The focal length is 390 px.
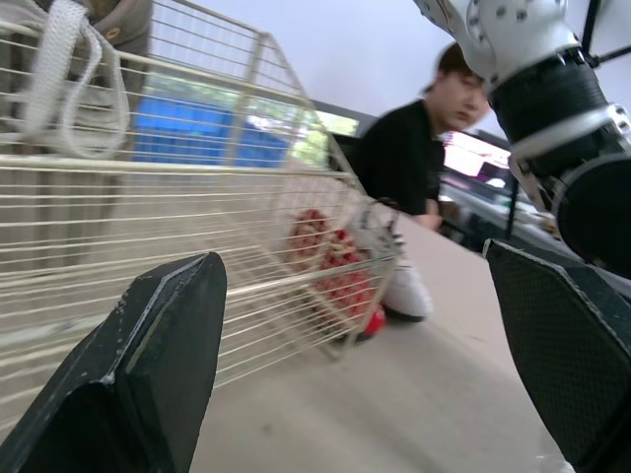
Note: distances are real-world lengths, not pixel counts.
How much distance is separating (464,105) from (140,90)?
0.90 meters

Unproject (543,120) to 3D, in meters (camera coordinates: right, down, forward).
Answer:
(0.132, -0.067, 0.228)

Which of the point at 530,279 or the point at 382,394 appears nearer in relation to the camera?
the point at 530,279

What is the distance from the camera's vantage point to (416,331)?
0.41 metres

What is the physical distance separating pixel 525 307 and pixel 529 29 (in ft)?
0.69

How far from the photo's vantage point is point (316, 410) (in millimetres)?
276

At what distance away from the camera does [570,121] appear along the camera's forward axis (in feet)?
0.72

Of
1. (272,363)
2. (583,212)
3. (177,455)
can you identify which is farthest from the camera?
(272,363)

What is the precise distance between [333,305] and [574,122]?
22.7 cm

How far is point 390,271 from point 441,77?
84.0cm

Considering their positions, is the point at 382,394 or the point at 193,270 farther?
the point at 382,394

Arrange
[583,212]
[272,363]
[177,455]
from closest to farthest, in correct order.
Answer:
[177,455], [583,212], [272,363]

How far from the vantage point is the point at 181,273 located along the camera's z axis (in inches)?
3.02

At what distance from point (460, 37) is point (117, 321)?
0.864 ft

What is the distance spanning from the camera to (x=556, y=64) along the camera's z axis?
22.3 cm

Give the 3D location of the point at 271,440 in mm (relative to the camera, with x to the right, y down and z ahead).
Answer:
(-28, 127, 241)

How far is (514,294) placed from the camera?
87 mm

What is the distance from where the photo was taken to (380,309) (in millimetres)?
377

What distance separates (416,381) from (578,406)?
296 millimetres

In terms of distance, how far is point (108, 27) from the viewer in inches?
8.14

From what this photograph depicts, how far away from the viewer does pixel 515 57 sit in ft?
0.76

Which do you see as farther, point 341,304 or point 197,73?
point 341,304

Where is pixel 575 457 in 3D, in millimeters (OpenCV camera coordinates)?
(44, 38, 67)
